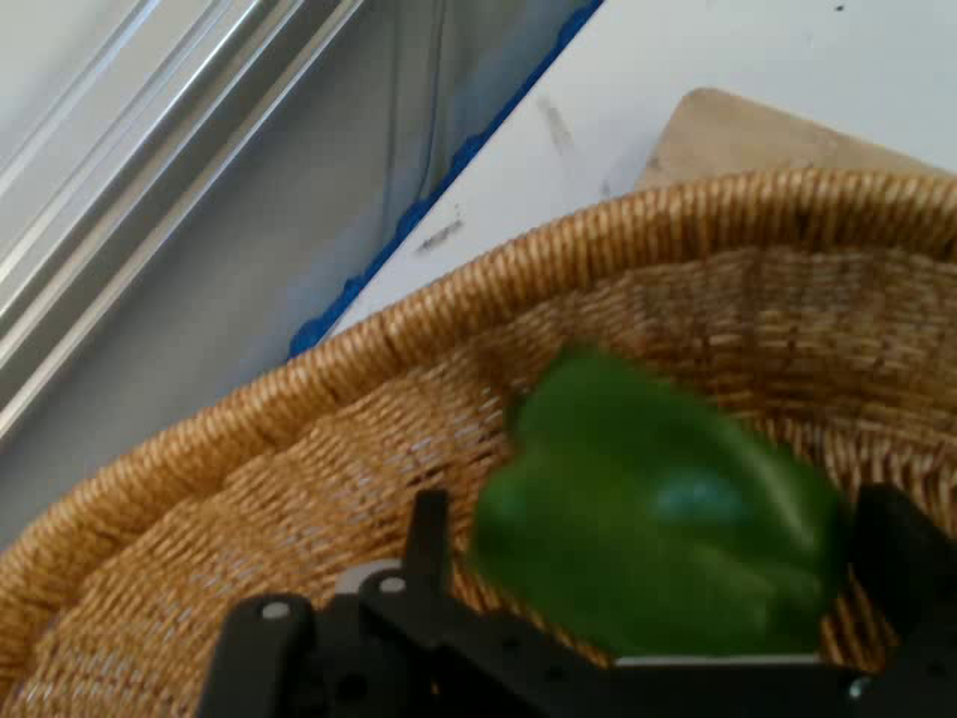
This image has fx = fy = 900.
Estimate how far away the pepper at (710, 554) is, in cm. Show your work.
Actual size ≈ 7.2 cm
Edges: (513, 456), (824, 611)
Size in pixels = √((824 - 513)² + (611 - 456)²) = 347 px
Distance = focal length × actual size / size in pixels = 900 × 7.2 / 347 = 18.7 cm
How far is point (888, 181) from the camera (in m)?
0.184
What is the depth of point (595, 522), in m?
0.195
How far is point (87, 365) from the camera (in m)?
0.459
